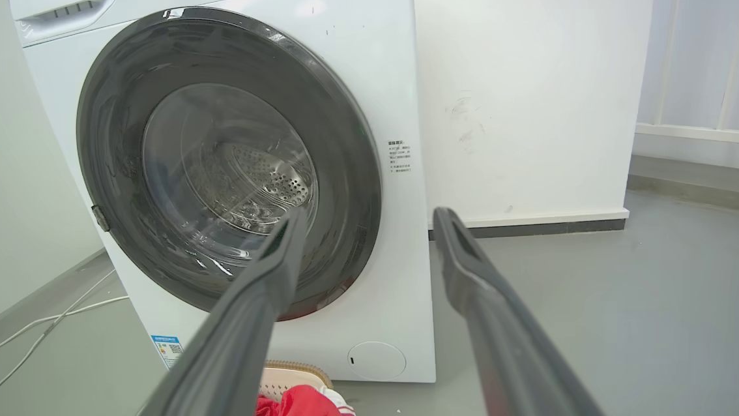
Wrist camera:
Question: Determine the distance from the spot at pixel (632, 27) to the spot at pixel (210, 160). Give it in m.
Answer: 1.099

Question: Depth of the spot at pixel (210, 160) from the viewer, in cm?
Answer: 54.0

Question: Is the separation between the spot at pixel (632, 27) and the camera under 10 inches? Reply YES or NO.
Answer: NO.

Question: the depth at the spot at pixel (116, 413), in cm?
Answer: 69.6

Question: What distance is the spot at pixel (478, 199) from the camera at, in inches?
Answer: 44.2

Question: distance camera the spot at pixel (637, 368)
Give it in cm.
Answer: 65.1

